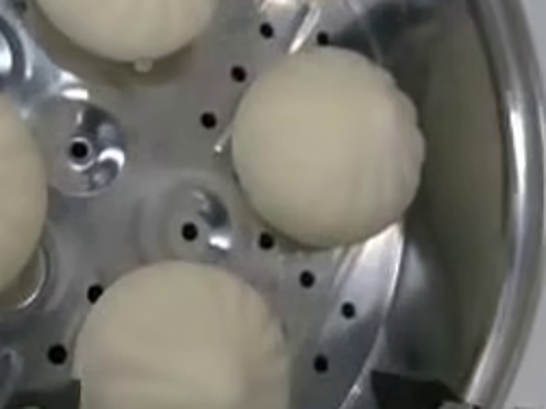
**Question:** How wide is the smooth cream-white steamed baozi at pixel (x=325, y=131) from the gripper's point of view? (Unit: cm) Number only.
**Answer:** 7.0

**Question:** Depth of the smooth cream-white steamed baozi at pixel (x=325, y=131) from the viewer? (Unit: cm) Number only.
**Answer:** 24.3

